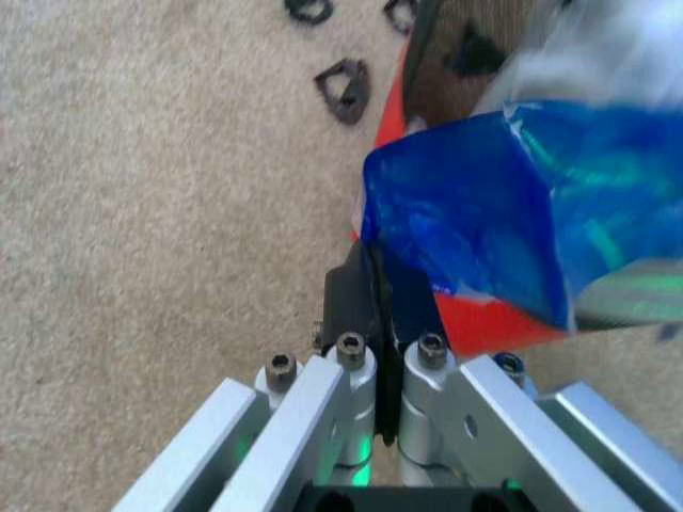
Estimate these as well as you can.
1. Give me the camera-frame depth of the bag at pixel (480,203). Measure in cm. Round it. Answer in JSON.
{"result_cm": 12}
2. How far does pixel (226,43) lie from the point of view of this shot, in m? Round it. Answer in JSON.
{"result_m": 0.37}
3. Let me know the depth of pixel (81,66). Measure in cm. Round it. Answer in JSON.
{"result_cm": 32}
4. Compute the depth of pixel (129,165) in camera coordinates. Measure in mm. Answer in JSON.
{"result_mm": 313}
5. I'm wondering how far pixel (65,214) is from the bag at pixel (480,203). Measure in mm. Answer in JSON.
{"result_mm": 326}
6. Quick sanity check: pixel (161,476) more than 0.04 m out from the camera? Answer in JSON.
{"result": true}
